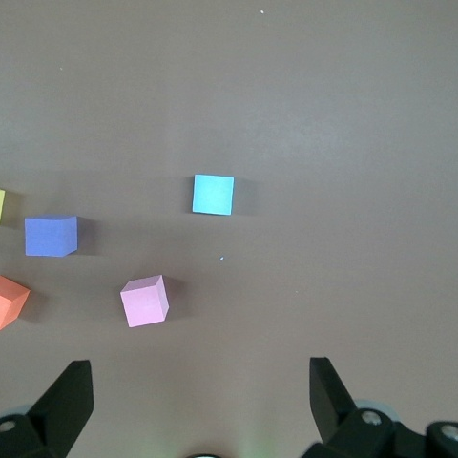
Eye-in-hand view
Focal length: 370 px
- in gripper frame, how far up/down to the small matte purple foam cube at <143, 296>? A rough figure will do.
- down: 9 cm
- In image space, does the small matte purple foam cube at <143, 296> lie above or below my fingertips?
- above
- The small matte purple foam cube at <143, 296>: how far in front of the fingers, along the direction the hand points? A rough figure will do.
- 42 cm
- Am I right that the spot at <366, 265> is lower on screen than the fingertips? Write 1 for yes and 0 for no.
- 0
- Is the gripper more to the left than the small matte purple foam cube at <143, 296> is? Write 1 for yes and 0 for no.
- 0
